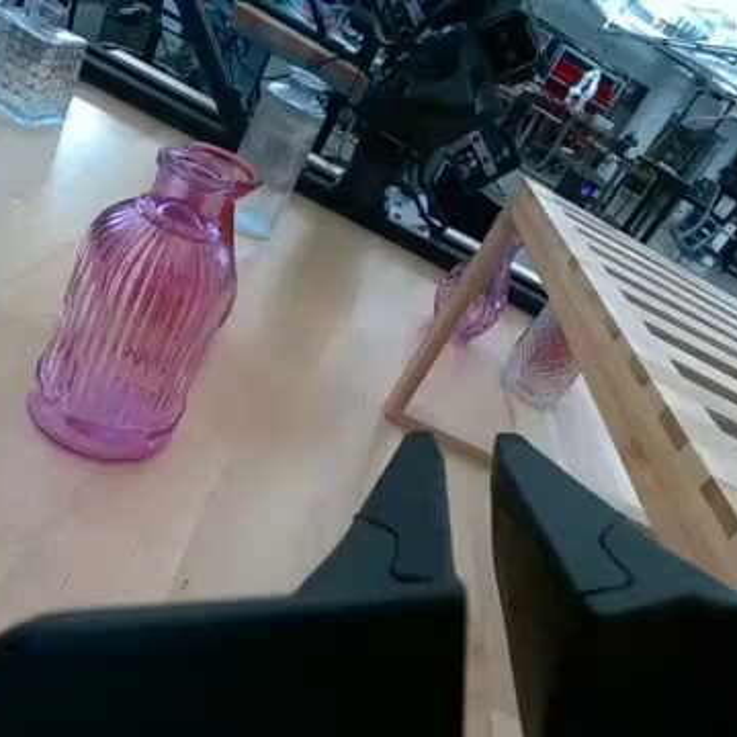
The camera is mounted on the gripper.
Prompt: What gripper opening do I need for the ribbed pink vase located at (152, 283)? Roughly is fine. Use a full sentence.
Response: In reality, the ribbed pink vase located at (152, 283) is 57 millimeters wide.

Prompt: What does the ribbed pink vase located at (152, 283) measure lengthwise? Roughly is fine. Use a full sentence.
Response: The true length of the ribbed pink vase located at (152, 283), not its pixel size, is 136 millimeters.

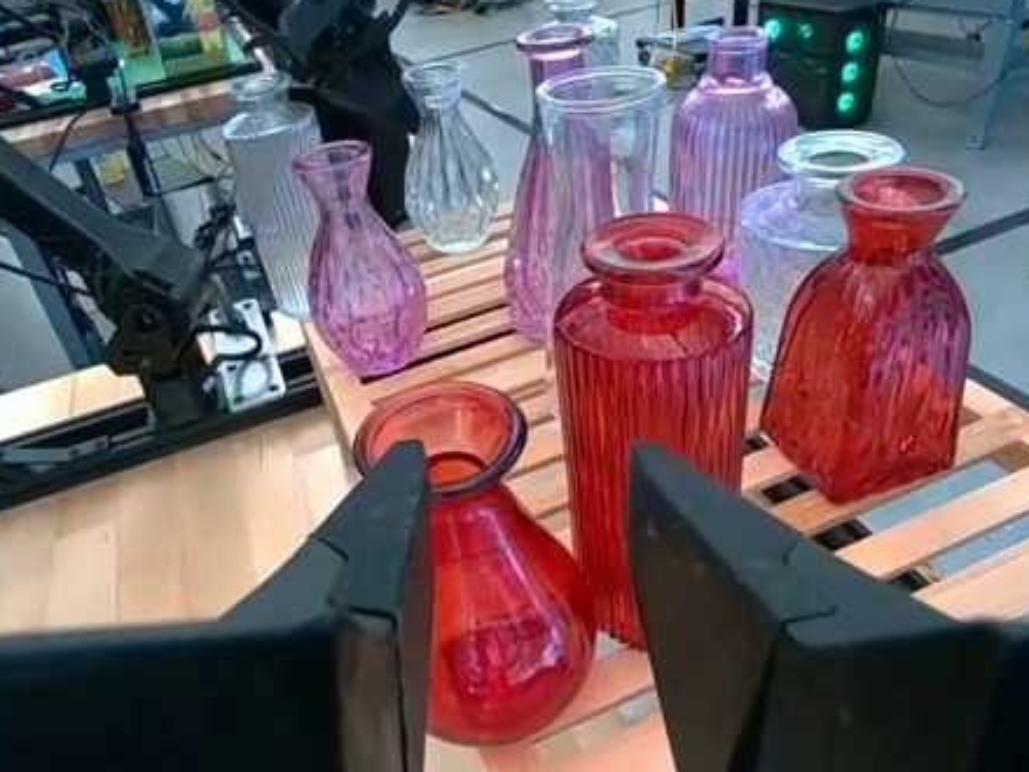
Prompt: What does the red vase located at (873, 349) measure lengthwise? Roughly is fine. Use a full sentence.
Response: The true length of the red vase located at (873, 349), not its pixel size, is 117 millimeters.

